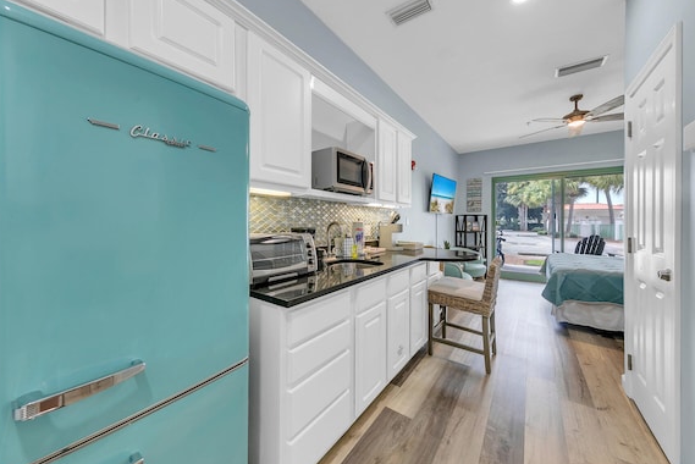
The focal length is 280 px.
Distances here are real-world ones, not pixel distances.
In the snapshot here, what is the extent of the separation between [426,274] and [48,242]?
7.90ft

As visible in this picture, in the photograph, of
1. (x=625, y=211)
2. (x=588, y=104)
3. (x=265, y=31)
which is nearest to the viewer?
(x=265, y=31)

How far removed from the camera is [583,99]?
3.52 metres

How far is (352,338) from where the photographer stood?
1569 millimetres

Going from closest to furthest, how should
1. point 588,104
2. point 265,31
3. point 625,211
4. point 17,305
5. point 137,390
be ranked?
1. point 17,305
2. point 137,390
3. point 265,31
4. point 625,211
5. point 588,104

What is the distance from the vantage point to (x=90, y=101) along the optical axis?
653mm

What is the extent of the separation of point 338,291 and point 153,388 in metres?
0.82

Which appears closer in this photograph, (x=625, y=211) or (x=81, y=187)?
(x=81, y=187)

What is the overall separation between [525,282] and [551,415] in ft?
14.4

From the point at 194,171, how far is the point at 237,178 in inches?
6.3

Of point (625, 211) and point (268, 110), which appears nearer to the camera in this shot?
point (268, 110)

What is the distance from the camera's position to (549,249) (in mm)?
5445

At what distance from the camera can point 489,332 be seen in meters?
2.35

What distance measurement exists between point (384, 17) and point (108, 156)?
228 cm

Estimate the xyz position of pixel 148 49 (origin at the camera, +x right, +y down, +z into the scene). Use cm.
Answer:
(-76, -70, 107)

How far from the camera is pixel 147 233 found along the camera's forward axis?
0.77 metres

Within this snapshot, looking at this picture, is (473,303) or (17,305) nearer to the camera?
(17,305)

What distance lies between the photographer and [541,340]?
2.86 m

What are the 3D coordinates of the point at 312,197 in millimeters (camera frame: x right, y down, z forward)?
(-260, -260, 2065)

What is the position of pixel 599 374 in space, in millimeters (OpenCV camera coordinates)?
(2037, 1148, 2220)

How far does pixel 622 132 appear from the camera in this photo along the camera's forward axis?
4483 mm

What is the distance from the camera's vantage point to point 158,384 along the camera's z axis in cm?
81

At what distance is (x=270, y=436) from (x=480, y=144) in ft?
19.1
